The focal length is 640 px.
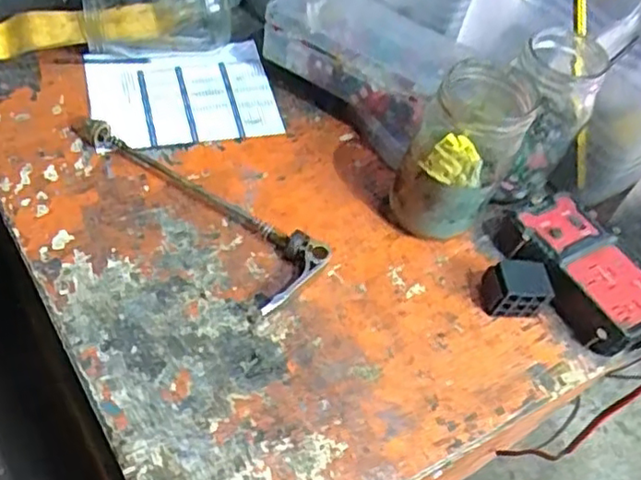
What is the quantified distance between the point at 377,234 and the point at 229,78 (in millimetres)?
176

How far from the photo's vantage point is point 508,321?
0.42 m

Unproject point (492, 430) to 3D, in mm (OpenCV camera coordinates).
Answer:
(96, 109, 370)

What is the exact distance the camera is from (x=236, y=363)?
0.37 m

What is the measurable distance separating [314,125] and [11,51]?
0.778ft

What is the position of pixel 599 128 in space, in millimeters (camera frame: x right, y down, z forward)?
(187, -74, 469)

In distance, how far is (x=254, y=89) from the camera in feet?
1.65

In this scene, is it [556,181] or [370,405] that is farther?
[556,181]

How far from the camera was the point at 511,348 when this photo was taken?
0.41 m

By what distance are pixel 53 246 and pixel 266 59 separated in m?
0.23

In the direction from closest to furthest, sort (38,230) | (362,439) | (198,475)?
(198,475) < (362,439) < (38,230)

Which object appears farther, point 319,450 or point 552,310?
point 552,310

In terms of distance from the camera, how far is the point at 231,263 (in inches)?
16.16

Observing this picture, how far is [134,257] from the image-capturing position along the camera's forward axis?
1.305 feet

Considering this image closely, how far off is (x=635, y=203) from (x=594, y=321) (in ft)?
0.32

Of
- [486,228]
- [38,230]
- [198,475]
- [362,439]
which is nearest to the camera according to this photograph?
[198,475]

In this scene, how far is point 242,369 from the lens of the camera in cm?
36.5

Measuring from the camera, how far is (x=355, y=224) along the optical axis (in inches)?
17.63

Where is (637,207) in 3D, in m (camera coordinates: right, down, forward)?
(0.208, -0.020, 0.458)

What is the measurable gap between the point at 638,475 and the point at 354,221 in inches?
27.21

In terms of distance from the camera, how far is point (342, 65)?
1.558 ft

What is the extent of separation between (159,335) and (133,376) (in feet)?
0.10

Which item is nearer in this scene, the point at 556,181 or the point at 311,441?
the point at 311,441
